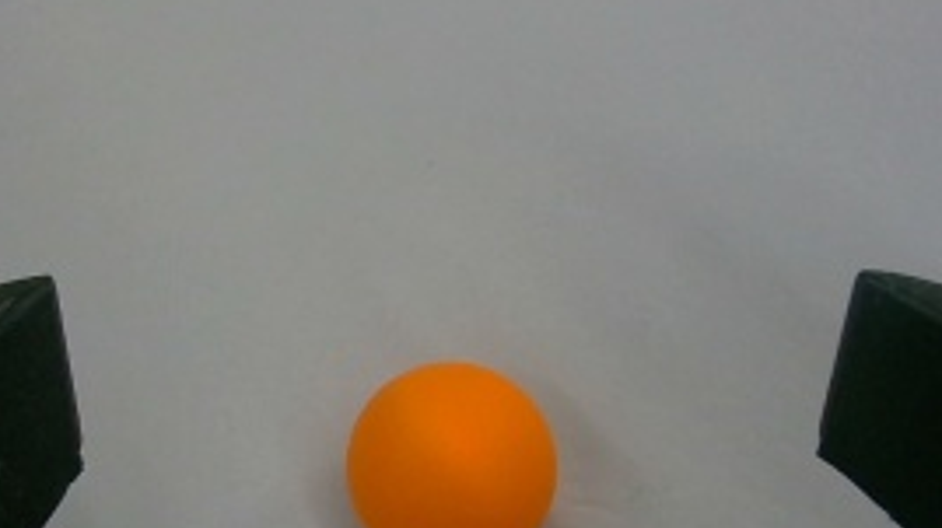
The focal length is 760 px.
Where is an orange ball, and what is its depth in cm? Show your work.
Location: (453, 466)
Edge pixels: (348, 468), (558, 468)
Span in pixels = 558 - 348 = 210 px
Actual span: about 3.8 cm
Depth = focal length * actual span / span in pixels = 760 * 3.8 / 210 = 13.8 cm
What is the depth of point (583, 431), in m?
0.169
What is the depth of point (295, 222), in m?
0.204
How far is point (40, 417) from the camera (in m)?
0.081
